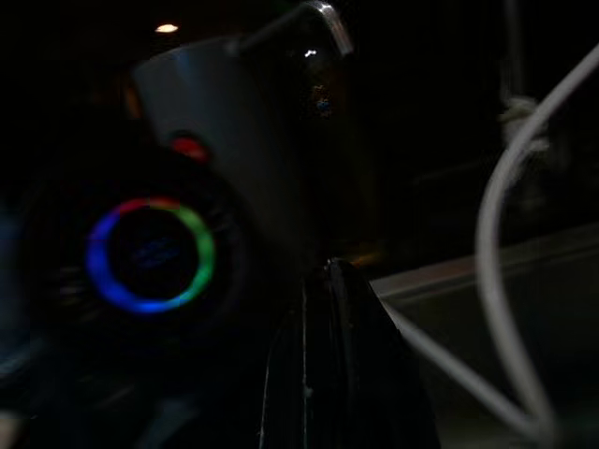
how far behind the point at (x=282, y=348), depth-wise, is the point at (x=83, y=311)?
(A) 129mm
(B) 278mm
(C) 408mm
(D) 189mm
A
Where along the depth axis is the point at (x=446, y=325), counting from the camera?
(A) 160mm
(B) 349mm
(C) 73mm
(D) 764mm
B
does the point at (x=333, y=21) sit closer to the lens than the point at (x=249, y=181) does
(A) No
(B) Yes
B
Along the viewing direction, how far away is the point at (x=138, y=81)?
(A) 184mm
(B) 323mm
B
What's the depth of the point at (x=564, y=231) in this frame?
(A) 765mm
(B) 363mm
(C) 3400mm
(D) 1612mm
B
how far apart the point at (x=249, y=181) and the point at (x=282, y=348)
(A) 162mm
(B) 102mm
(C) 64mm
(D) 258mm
D
